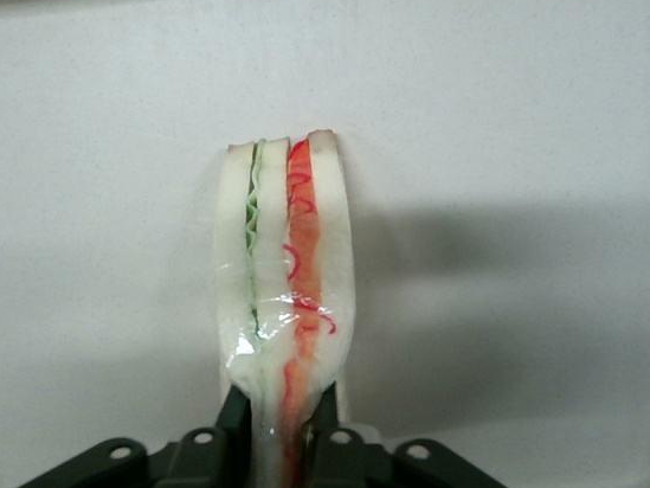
### Determine whether point (117, 29) or point (302, 406) is closer to the camera.
Point (302, 406)

### whats closer to the camera point (180, 419) or point (316, 103)
Point (316, 103)

### How far does point (436, 140) lie from the point of view of this shot? (Unit: centimeters)
20 centimetres

### What depth would a depth sensor at the camera report for point (397, 283)? (Unit: centimeters)
21 centimetres

### What's the camera depth reading for point (94, 146)? (Unit: centimeters)
20 centimetres

### how far is it point (397, 283) to point (436, 140)
(Unit: centimeters)
7 centimetres

